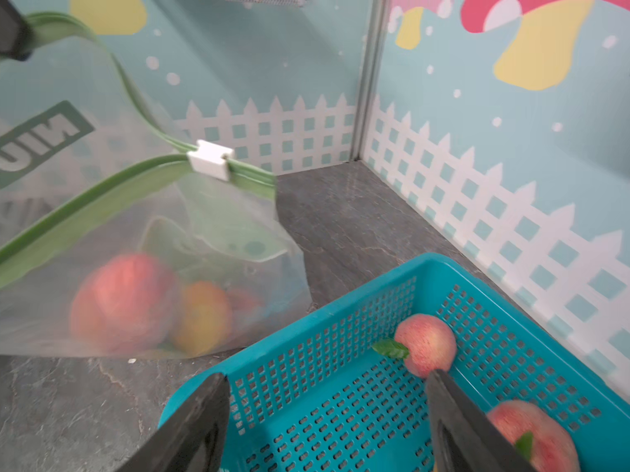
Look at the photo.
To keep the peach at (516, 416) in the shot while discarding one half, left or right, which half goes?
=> Left
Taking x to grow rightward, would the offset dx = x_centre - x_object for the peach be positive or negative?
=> Negative
